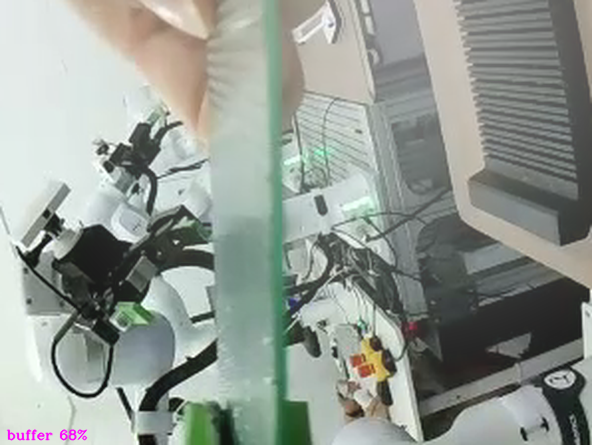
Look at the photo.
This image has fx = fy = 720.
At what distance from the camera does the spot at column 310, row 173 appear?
256 cm.

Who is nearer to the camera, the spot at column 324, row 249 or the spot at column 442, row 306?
The spot at column 442, row 306.

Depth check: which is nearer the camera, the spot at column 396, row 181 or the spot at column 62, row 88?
The spot at column 396, row 181.

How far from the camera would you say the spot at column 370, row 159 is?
182 cm.

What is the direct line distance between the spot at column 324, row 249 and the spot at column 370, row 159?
79 cm.

